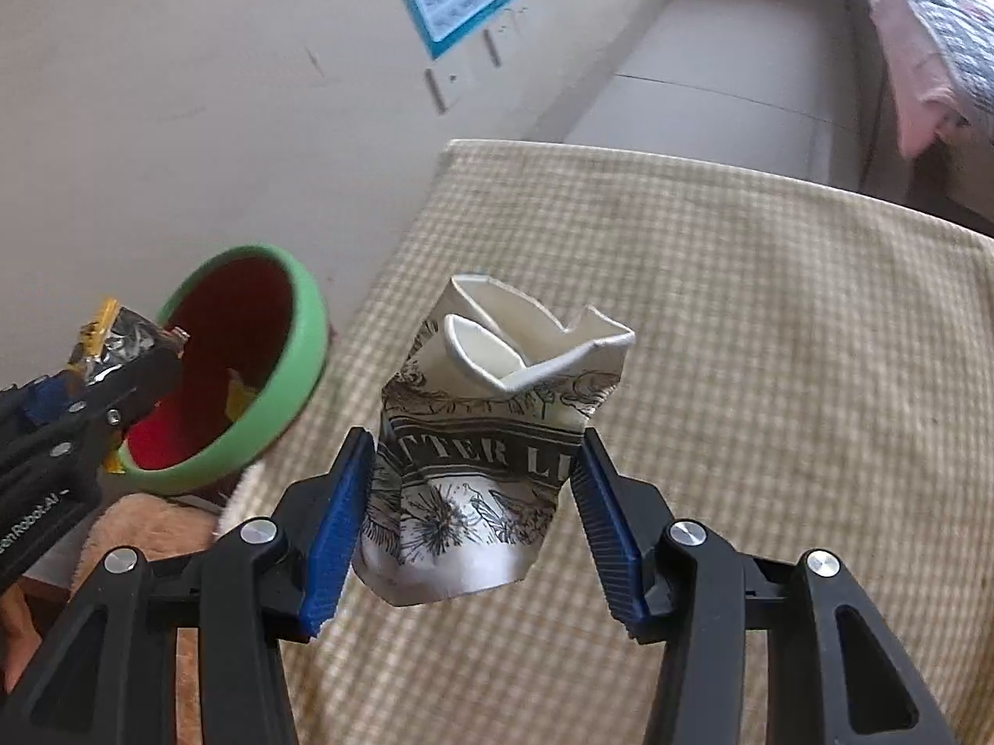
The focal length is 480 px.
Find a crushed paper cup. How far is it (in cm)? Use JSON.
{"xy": [494, 446], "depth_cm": 10.8}
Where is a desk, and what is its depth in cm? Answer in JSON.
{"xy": [784, 344], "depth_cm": 25.4}
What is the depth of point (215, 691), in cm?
4.0
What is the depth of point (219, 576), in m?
0.061
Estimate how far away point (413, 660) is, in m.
0.221
